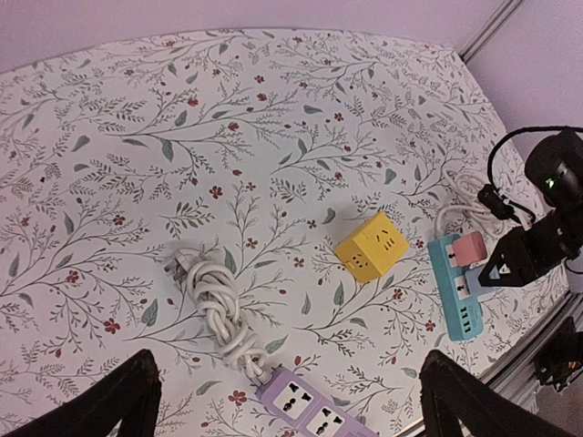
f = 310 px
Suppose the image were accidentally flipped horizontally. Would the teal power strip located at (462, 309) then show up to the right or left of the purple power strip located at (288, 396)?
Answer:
left
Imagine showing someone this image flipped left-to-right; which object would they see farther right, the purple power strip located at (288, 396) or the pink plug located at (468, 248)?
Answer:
the purple power strip
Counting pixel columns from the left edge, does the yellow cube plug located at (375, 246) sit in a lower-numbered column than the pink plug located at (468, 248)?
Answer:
yes
